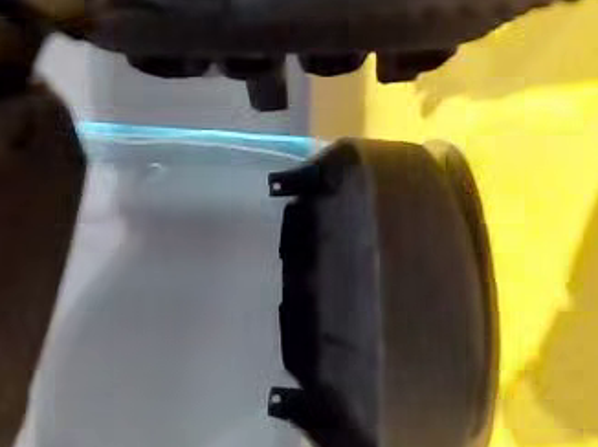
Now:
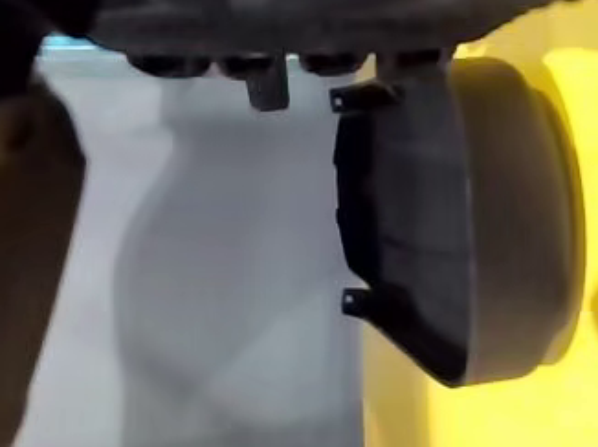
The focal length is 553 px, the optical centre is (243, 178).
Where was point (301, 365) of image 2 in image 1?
out of view
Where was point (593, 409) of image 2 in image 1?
out of view
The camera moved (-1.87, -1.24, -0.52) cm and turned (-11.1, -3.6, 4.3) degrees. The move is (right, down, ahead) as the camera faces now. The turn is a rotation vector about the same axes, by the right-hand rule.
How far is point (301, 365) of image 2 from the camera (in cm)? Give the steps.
In image 1: out of view, so can't triangulate
Depth by eye ≈ 89.8 cm
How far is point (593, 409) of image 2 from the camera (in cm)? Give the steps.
In image 1: out of view, so can't triangulate
Depth by eye ≈ 20.4 cm
